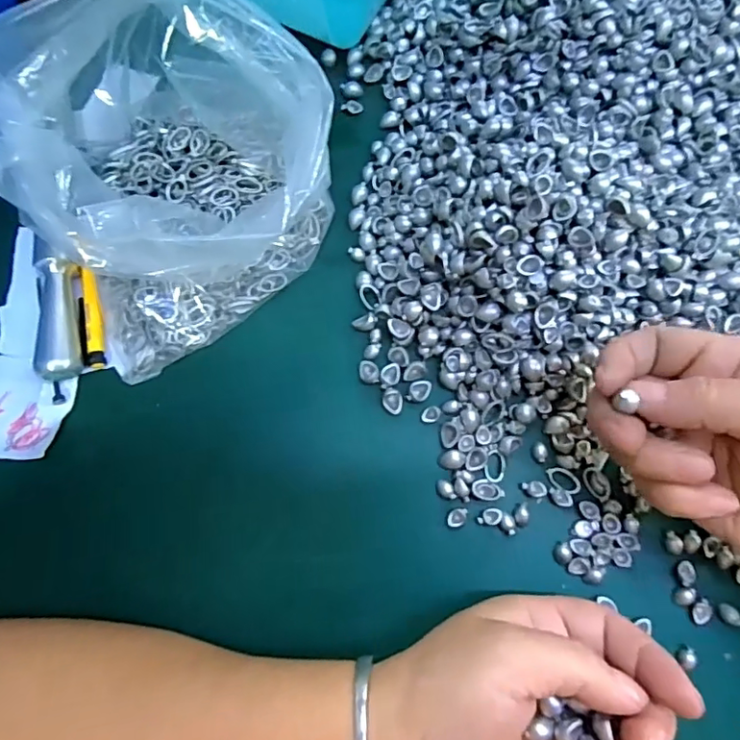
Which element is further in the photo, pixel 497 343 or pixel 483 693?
pixel 497 343

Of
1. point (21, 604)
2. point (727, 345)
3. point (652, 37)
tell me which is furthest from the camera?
point (652, 37)

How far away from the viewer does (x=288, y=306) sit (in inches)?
11.55

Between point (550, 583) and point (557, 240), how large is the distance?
0.164 m

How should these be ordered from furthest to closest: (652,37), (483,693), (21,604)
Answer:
(652,37) > (21,604) > (483,693)

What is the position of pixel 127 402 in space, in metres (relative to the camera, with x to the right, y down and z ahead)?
(-0.127, 0.016, 0.280)

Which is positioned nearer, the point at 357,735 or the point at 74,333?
the point at 357,735

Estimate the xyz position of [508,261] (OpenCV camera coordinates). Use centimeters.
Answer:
(6.8, -5.4, 26.2)

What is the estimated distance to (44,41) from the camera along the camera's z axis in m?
0.232

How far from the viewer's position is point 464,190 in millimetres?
275

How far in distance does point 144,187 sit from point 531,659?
275 mm

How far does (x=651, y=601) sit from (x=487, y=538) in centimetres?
7.9

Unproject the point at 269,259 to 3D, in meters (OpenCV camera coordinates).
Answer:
(-0.054, -0.060, 0.283)

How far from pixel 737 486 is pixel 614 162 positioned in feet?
0.548

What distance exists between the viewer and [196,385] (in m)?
0.287

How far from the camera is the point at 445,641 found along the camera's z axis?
0.697 feet

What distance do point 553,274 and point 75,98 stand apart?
25.0 cm

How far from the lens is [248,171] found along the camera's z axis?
11.15 inches

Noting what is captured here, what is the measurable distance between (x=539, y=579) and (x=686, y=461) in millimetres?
92

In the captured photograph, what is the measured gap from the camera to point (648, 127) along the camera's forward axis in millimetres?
288

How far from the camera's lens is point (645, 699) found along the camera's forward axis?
0.203 metres

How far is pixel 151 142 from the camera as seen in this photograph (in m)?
0.284

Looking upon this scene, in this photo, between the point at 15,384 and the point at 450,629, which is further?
the point at 15,384
